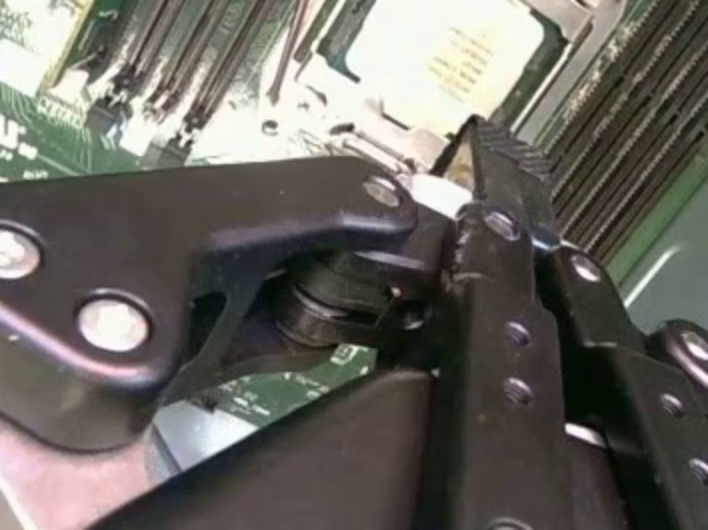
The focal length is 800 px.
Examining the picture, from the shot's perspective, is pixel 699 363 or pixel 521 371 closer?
pixel 521 371

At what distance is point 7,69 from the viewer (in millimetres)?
226

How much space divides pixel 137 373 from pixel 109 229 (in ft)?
0.065

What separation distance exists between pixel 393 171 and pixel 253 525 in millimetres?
170

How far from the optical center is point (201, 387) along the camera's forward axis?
105 mm

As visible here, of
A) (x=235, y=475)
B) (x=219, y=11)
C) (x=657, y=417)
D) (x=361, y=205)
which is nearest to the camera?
(x=235, y=475)

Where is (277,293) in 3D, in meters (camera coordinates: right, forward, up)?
(-0.011, 0.115, -0.004)

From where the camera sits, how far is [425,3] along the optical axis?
0.206 meters

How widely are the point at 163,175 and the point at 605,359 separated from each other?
0.061 m

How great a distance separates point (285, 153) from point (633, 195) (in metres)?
0.106

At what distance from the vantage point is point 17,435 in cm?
7.3

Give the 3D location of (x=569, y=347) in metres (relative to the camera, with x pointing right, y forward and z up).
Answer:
(0.031, 0.112, -0.012)

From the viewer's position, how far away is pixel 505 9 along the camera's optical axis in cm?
20.6

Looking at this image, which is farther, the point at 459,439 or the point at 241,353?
the point at 241,353

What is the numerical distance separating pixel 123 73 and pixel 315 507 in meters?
0.176

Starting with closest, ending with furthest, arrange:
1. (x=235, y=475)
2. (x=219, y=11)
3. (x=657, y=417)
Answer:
1. (x=235, y=475)
2. (x=657, y=417)
3. (x=219, y=11)

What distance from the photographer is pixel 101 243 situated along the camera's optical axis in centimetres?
8.2

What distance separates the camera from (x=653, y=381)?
0.326 feet

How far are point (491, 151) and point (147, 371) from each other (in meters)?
0.102

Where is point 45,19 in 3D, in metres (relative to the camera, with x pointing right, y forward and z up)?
(-0.083, 0.219, 0.067)

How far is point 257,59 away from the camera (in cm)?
22.1

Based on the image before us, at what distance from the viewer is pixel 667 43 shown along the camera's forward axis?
21.5 centimetres
